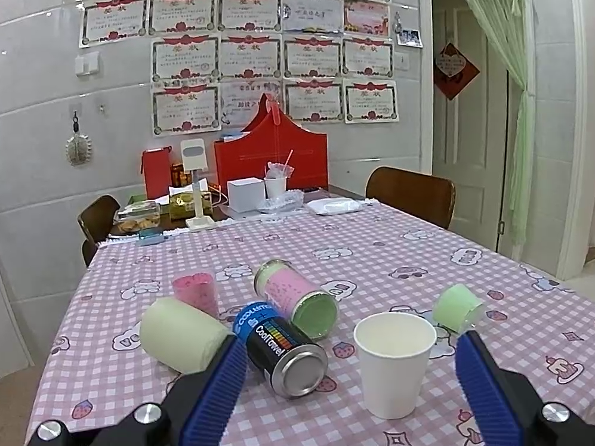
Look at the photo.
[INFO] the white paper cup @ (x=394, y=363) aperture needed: 0.06 m
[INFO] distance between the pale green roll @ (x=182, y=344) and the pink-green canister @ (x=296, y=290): 0.16 m
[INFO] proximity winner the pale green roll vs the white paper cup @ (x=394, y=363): the white paper cup
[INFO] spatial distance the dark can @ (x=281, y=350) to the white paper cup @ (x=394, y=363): 0.11 m
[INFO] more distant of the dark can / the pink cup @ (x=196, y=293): the pink cup
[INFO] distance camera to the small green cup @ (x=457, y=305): 0.45 m
